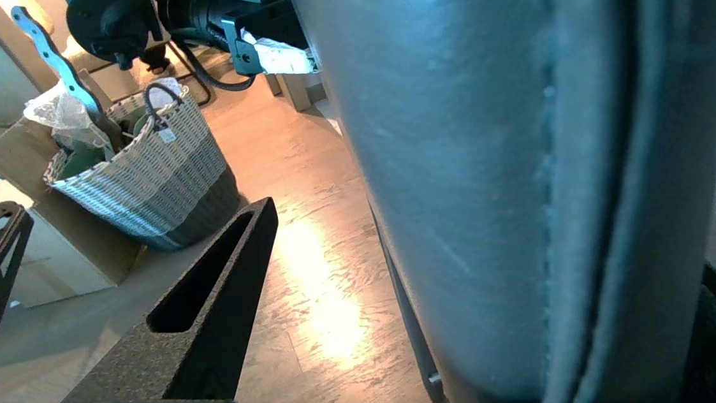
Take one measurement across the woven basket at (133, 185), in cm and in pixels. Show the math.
True size ≈ 37.8 cm
Endpoints: (90, 211), (214, 139)
Size in the image = √((214 - 90)² + (211 - 139)²) = 143 px
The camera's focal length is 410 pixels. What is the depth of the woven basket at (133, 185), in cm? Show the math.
Distance = focal length × true size / size in the image = 410 × 37.8 / 143 = 108.4 cm
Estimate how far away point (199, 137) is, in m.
1.193
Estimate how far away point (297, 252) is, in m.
1.155
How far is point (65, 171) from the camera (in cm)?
105.0
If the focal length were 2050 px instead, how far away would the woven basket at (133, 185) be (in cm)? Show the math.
Distance = focal length × true size / size in the image = 2050 × 37.8 / 143 = 541.9 cm
